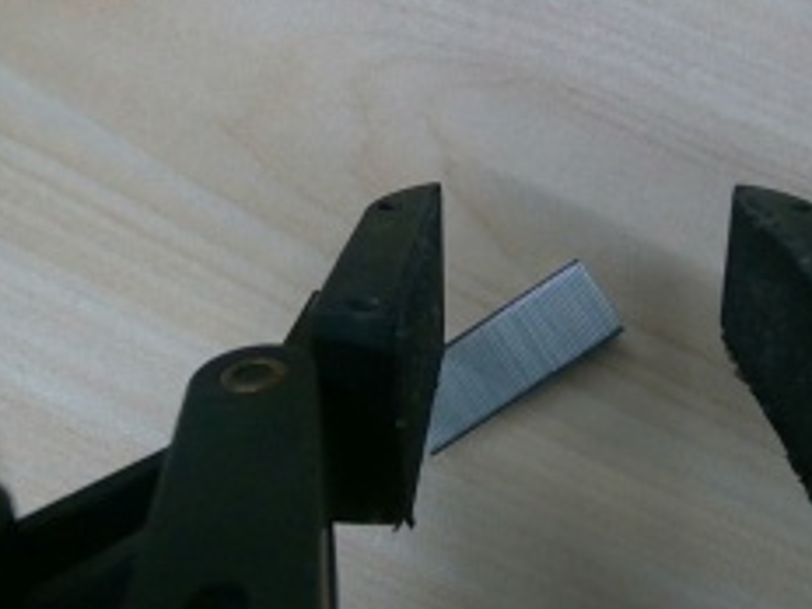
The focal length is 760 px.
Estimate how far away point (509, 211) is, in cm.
12.6
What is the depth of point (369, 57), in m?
0.129
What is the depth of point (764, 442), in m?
0.121
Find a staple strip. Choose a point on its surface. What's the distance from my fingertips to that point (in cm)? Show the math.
Where the fingertips would meet: at (580, 243), depth ≈ 11.2 cm
Staple strip: at (526, 358), depth ≈ 11.2 cm
Forward = object depth - fingertip depth = 11.2 - 11.2 = 0.0 cm
Right of the fingertips ≈ -0.8 cm
Down from the fingertips ≈ 1.7 cm
Straight-line distance = √(forward² + right² + down²) = √(0.0² + (-0.8)² + 1.7²) = 1.9 cm
